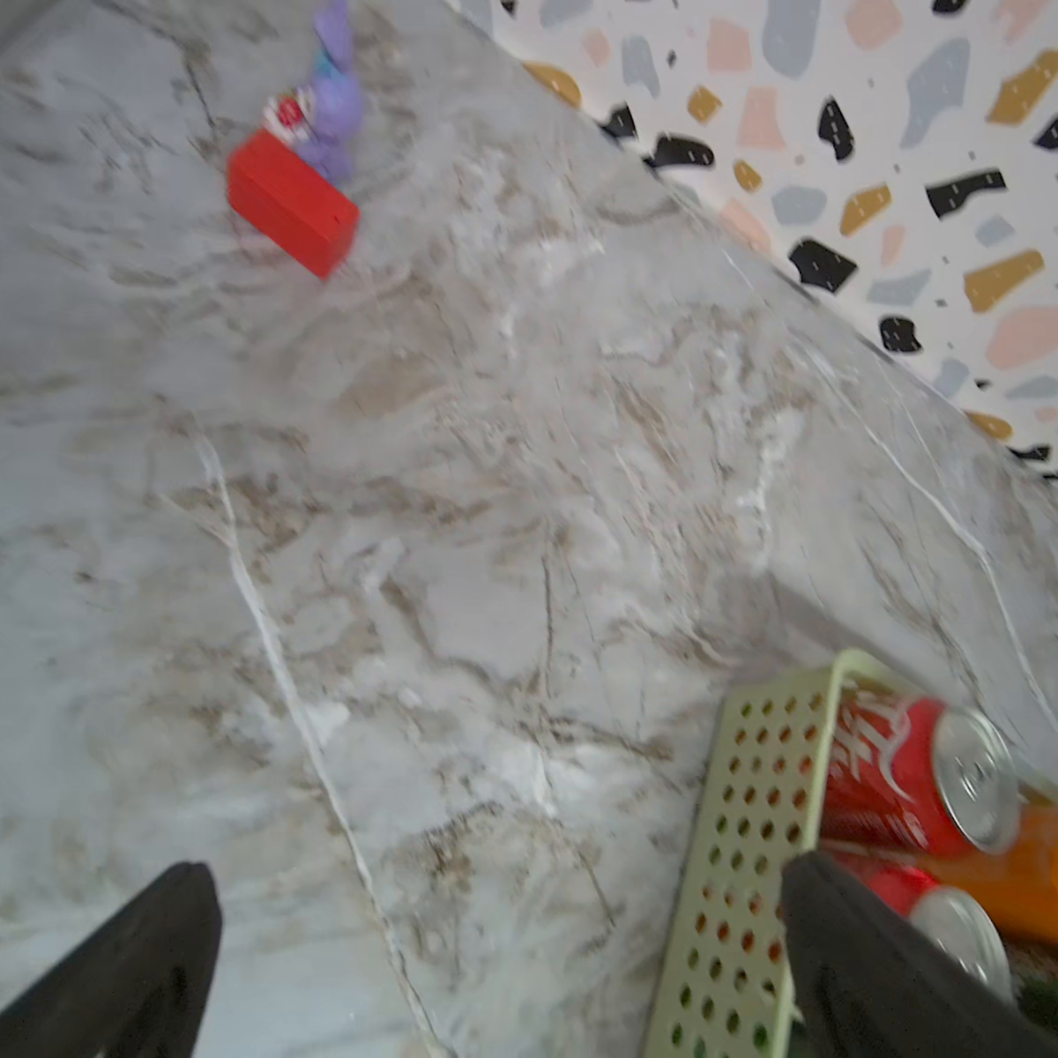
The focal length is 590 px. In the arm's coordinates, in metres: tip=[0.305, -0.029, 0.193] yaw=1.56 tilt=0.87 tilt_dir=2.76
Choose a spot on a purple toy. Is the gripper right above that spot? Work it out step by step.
Purple toy: pixel (335, 107)
Where the gripper would land: (327, 810)
Offset right in the picture: about -0.032 m
Offset up in the picture: about 0.302 m
Picture right, in the arm's axes = (cos(yaw), sin(yaw)) = (cos(1.56), sin(1.56)) = (0.011, 1.000)
Picture up, in the arm's axes = (-sin(yaw), cos(yaw)) = (-1.000, 0.011)
Move = offset right * picture right + offset up * picture up = -0.032 * (0.011, 1.000) + 0.302 * (-1.000, 0.011) = (-0.302, -0.029) m
Target = tip + move = (0.305, -0.029) + (-0.302, -0.029) = (0.003, -0.058) m
Length of the move = sqrt((-0.302)^2 + (-0.029)^2) = 0.303 m
Lined up (within 0.02 m)? 0.303 >= 0.02, so no
